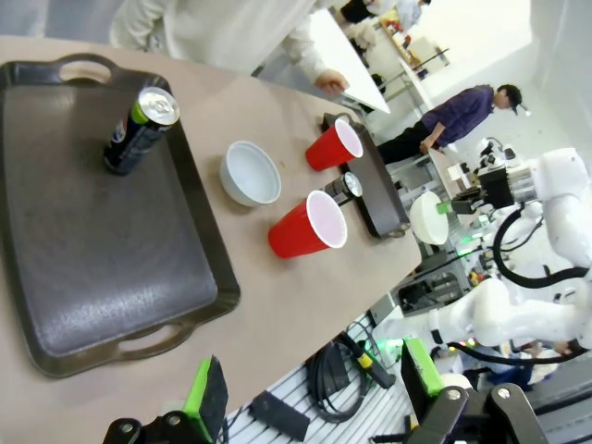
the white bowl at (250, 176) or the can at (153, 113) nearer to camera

The can, it seems.

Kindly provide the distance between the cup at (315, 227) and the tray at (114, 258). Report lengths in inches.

Just about 11.3in.

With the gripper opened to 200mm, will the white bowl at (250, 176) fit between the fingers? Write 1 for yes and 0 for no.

1

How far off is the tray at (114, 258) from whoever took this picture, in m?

That's 0.345m.

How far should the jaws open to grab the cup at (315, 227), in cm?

I'd put it at 8.2cm.

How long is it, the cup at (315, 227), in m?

Best guess, 0.126m.

